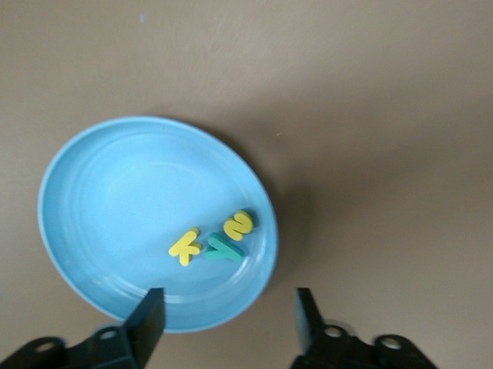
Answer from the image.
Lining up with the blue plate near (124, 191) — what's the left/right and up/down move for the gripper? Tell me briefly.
9.4 centimeters left and 5.1 centimeters up, roughly.
